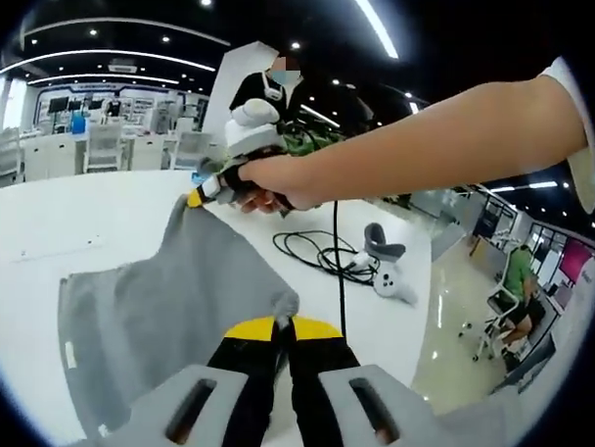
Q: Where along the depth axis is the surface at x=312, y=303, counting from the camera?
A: 378 mm
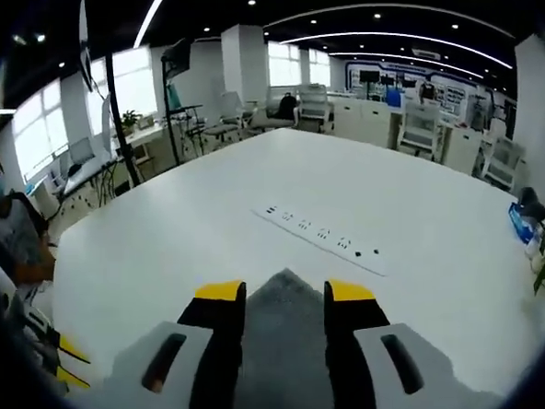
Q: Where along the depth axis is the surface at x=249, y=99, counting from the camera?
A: 3909 mm
